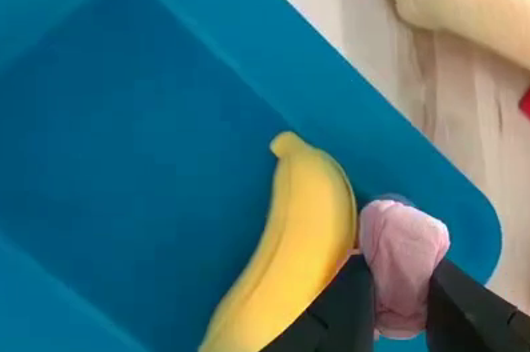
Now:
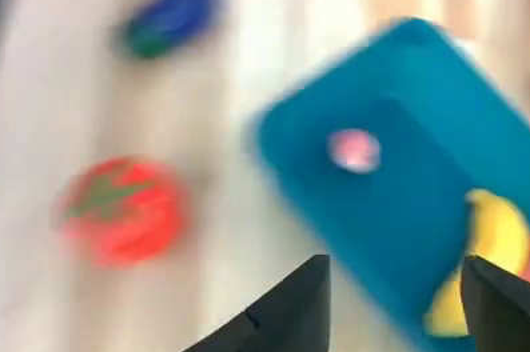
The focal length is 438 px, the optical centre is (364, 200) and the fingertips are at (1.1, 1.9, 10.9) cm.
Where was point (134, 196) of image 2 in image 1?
out of view
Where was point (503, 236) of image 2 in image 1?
[316, 208]
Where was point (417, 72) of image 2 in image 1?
out of view
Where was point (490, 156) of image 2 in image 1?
[292, 80]
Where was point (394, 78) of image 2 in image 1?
out of view
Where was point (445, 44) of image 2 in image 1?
out of view
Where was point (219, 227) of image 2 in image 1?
out of view
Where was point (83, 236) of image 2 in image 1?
out of view
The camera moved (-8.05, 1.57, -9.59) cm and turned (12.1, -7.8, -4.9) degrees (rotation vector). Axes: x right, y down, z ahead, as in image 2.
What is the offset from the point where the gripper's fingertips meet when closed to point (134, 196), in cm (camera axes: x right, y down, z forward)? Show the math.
Same point in image 1: out of view, so can't triangulate
Estimated depth ~ 20.8 cm
Right of the camera = (x - centre x) * depth / focal length = (134 - 364) * 20.8 / 438 = -10.9 cm
Down from the camera = (y - centre y) * depth / focal length = (196 - 200) * 20.8 / 438 = -0.2 cm
Offset = (right, down, depth) - fingertips = (-10.9, -0.2, 20.8) - (1.1, 1.9, 10.9) = (-12.0, -2.1, 9.9) cm
Is that point where the fingertips would close? no
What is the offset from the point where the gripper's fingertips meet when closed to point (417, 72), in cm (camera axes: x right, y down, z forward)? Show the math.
Same point in image 1: out of view, so can't triangulate
Estimated depth ~ 27.6 cm
Right of the camera = (x - centre x) * depth / focal length = (417 - 364) * 27.6 / 438 = 3.3 cm
Down from the camera = (y - centre y) * depth / focal length = (72 - 200) * 27.6 / 438 = -8.1 cm
Offset = (right, down, depth) - fingertips = (3.3, -8.1, 27.6) - (1.1, 1.9, 10.9) = (2.2, -10.0, 16.7) cm
Is that point where the fingertips would close? no
